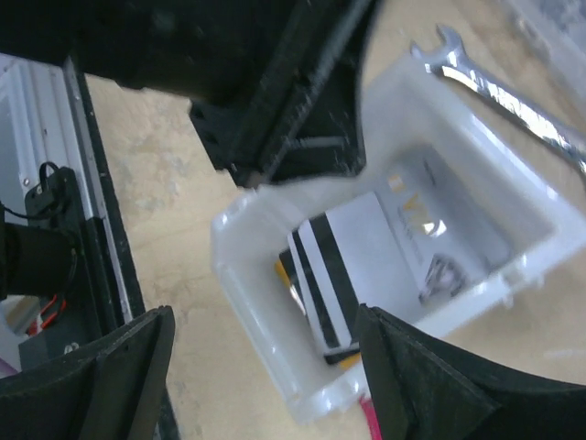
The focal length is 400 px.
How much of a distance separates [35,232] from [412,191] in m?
0.318

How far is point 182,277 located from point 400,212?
0.184m

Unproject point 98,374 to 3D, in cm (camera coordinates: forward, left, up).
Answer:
(7.8, 4.0, -3.1)

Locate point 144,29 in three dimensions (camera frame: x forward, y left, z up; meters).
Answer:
(0.117, 0.045, 0.057)

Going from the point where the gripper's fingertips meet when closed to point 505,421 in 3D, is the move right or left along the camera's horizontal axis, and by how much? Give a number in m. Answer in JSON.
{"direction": "right", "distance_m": 0.040}

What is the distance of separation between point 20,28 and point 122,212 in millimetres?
291

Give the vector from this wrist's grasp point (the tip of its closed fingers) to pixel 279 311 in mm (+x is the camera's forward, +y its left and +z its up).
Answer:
(124, -1, -24)

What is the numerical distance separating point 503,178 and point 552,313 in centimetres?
9.9

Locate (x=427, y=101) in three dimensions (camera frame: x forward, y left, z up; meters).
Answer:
(0.203, -0.067, 0.059)

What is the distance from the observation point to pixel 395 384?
10.4 centimetres

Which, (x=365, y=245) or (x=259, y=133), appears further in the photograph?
(x=365, y=245)

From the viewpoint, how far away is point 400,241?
267mm

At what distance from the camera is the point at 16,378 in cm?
7.1

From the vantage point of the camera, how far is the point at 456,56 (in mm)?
272

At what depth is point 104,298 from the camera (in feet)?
1.169

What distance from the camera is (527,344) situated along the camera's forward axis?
23.0 centimetres

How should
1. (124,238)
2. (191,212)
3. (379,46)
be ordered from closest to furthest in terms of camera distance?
(379,46) < (191,212) < (124,238)

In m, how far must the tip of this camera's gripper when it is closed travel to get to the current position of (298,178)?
0.076

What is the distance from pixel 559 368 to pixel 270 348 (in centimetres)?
16.2

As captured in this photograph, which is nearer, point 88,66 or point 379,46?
point 88,66

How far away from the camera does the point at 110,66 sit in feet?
0.404

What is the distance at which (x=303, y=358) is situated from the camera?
0.257 m

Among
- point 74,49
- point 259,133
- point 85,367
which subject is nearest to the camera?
point 85,367

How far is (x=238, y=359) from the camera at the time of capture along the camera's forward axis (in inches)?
11.69

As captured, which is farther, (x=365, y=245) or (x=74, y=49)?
(x=365, y=245)

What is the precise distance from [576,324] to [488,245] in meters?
0.060

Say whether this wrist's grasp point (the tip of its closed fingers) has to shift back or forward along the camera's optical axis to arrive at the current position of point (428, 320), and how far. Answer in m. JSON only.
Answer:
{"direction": "forward", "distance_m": 0.038}
